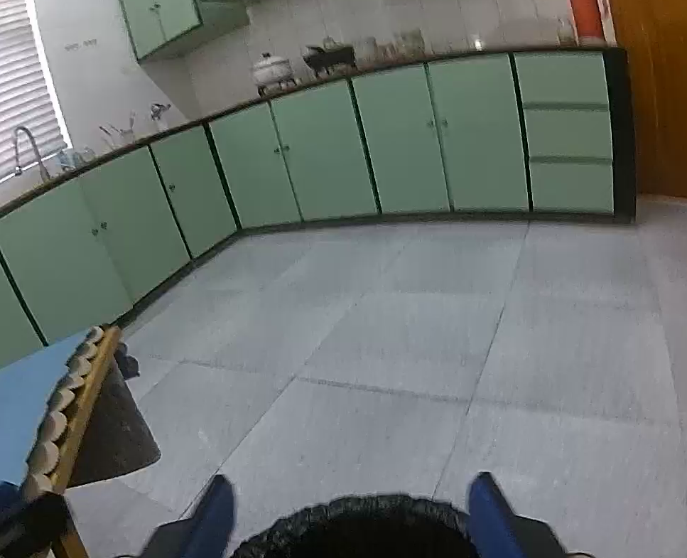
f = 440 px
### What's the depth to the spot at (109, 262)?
6.0 feet.

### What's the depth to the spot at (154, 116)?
8.5 feet.

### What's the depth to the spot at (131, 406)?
1.8 feet.

